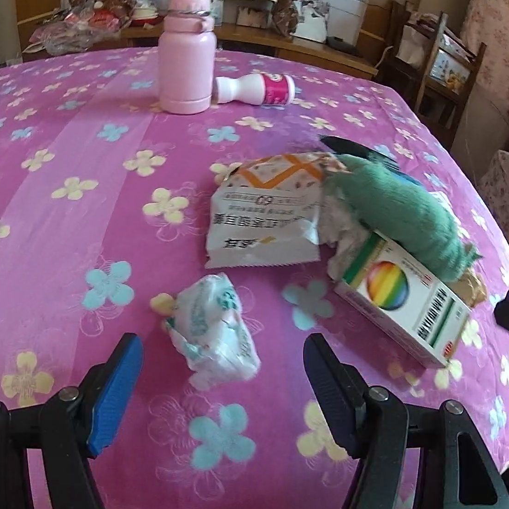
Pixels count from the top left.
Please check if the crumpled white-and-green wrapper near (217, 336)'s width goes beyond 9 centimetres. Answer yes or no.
no
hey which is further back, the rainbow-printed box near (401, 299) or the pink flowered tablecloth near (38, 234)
The pink flowered tablecloth, I'd say.
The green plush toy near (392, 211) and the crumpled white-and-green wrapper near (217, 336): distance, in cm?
I get 13.3 centimetres.
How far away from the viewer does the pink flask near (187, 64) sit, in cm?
26.1 centimetres, roughly.
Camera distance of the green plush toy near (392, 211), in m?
Close to 0.155 metres.
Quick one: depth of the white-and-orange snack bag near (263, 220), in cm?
About 19.4 centimetres.
